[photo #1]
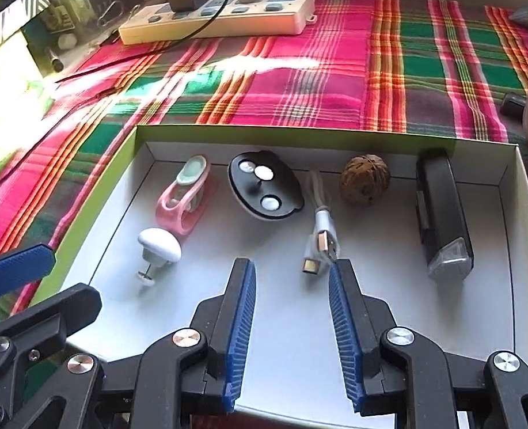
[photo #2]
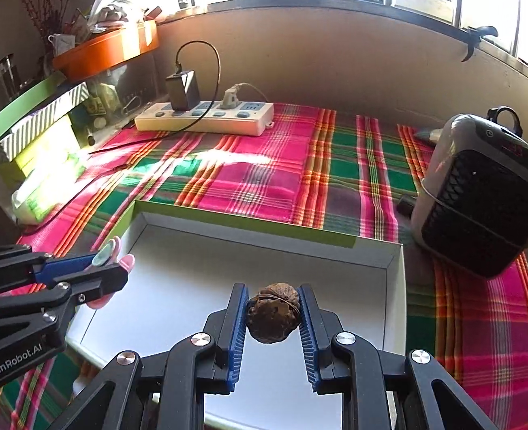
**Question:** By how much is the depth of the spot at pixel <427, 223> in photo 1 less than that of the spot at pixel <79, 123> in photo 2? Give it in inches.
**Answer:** 11.5 inches

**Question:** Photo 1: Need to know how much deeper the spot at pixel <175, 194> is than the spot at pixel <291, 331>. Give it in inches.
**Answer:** 1.7 inches

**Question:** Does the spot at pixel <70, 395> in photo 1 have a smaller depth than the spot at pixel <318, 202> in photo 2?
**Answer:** yes

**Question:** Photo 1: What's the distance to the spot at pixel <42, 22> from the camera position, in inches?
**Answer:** 18.4 inches

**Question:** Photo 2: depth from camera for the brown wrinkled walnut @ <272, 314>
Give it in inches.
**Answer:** 3.7 inches

